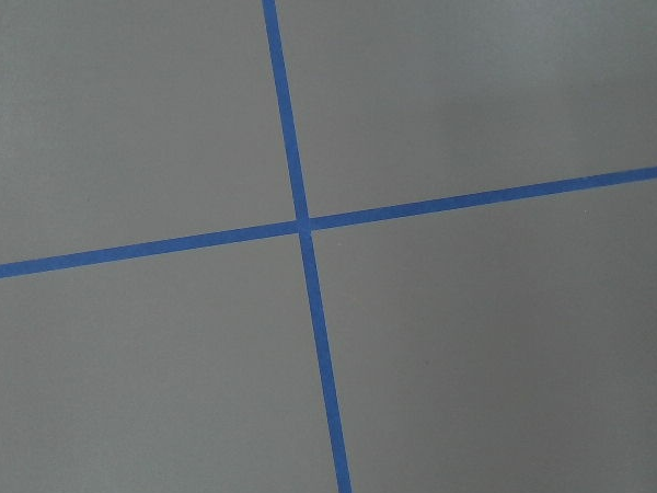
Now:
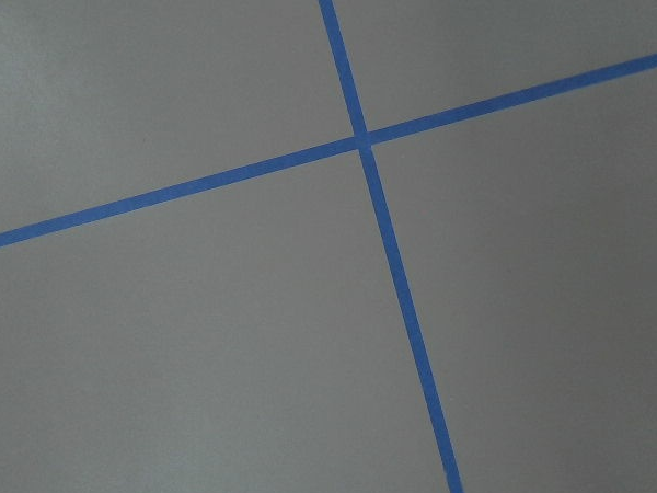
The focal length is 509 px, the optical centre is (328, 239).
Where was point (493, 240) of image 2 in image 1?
[415, 332]
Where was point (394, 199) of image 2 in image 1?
[327, 284]
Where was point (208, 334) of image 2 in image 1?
[129, 400]
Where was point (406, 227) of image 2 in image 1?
[336, 311]
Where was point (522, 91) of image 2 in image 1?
[453, 198]
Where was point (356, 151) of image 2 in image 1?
[296, 235]
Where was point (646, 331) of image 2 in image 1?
[545, 429]
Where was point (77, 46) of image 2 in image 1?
[33, 100]
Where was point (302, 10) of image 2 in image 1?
[260, 98]
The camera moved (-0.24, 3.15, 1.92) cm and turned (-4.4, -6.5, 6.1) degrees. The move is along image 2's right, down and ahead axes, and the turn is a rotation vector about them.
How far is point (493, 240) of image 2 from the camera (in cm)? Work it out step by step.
In image 1: (415, 332)
Lens distortion: small
Without the rotation = (415, 332) rotated by (4.4, 6.5, -6.1) degrees = (482, 281)
Parallax in y = 281 - 240 = 41 px
Pixels from centre = 281 - 239 = 42 px
Depth = (focal length * move down - pixels from centre * move ahead) / parallax = (509 * 3.15 - 42 * 1.92) / 41 = (1603.35 - 80.64) / 41 = 1522.71 / 41 = 37.1 cm
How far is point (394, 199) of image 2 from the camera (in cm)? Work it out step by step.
In image 1: (327, 284)
Lens distortion: small
Without the rotation = (327, 284) rotated by (4.4, 6.5, -6.1) degrees = (388, 242)
Parallax in y = 242 - 199 = 43 px
Pixels from centre = 242 - 239 = 3 px
Depth = (focal length * move down - pixels from centre * move ahead) / parallax = (509 * 3.15 - 3 * 1.92) / 43 = (1603.35 - 5.76) / 43 = 1597.59 / 43 = 37.2 cm
